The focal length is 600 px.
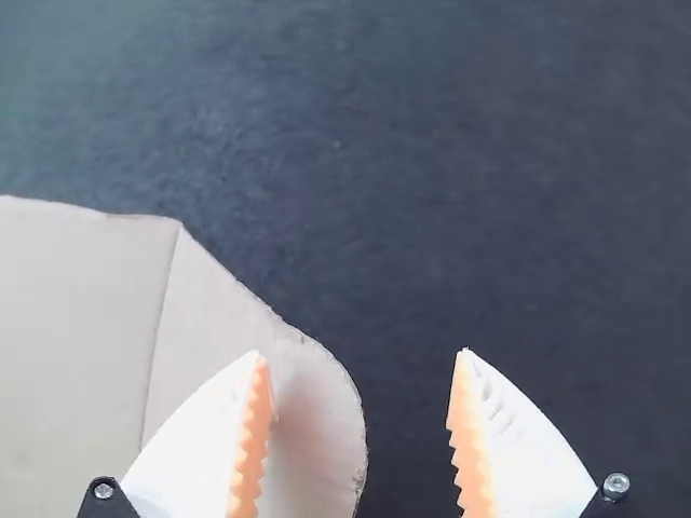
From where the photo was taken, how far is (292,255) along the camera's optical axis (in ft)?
1.03

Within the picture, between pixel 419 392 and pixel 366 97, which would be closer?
pixel 419 392

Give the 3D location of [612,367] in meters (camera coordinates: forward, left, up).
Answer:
(0.267, -0.129, -0.048)

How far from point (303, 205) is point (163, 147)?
0.11m

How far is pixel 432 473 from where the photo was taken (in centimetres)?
25.2

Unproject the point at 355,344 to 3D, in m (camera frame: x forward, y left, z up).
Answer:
(0.286, -0.001, -0.035)

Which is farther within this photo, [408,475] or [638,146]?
[638,146]

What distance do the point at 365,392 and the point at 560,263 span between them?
122mm

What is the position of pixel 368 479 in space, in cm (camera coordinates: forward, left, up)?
(25.3, -0.7, -9.3)

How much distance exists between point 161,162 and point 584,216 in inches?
10.18

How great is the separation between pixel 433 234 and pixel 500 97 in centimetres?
11.7

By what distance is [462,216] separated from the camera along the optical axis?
317 millimetres

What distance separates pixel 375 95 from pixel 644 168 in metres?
0.18

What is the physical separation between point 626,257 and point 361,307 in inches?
5.84

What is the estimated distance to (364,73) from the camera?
0.38 m

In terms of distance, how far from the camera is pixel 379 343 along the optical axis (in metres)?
0.28

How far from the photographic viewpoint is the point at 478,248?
30.6 centimetres

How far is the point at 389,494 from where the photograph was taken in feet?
0.82

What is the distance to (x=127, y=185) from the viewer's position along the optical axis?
350 mm

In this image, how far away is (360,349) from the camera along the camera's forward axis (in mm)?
284

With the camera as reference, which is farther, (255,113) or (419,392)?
(255,113)
